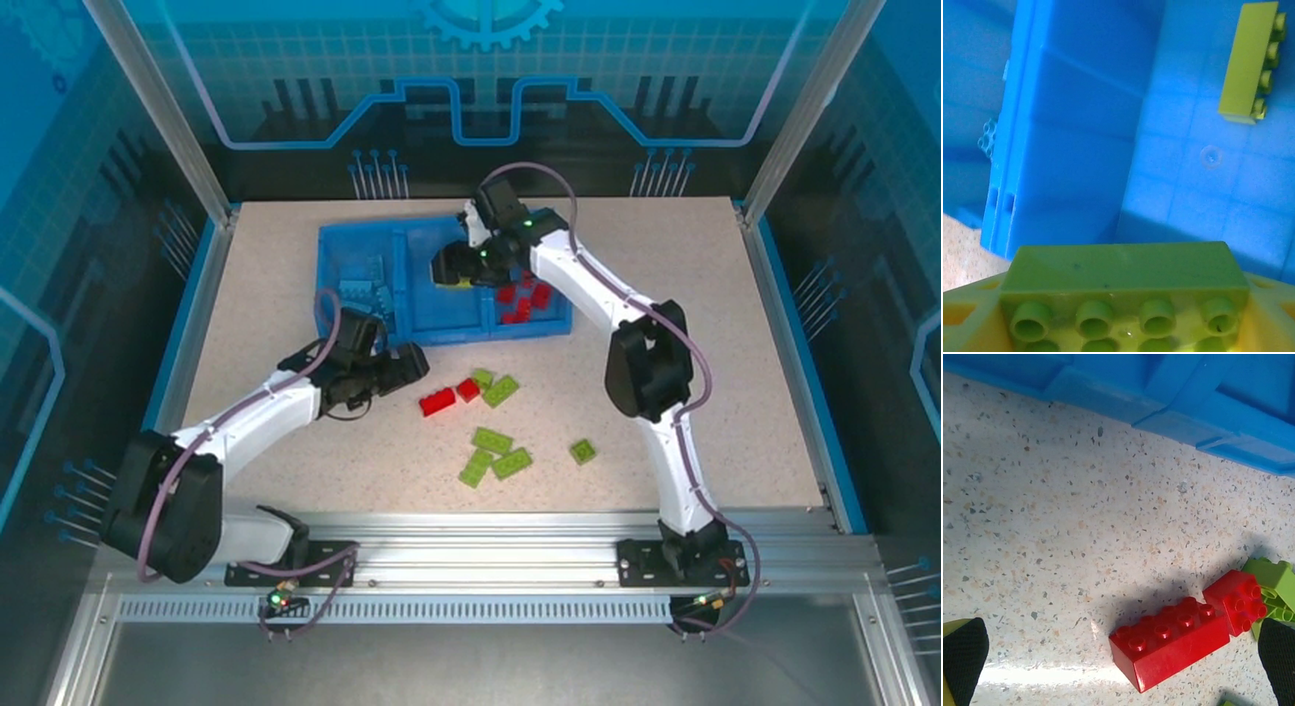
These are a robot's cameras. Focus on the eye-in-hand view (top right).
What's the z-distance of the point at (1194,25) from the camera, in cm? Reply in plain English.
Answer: The distance from the camera to the point at (1194,25) is 21.1 cm.
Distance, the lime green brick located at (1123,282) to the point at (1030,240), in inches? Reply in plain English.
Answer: Going straight from the lime green brick located at (1123,282) to the point at (1030,240) covers 4.3 in.
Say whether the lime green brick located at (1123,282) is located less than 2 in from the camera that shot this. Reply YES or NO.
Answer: NO
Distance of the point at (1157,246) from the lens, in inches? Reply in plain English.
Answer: The point at (1157,246) has a depth from the camera of 3.3 in.
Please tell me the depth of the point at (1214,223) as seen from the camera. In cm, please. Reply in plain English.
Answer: The z-distance from the camera to the point at (1214,223) is 20.4 cm.
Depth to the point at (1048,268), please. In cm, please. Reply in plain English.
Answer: The point at (1048,268) appears at a camera distance of 7.6 cm.
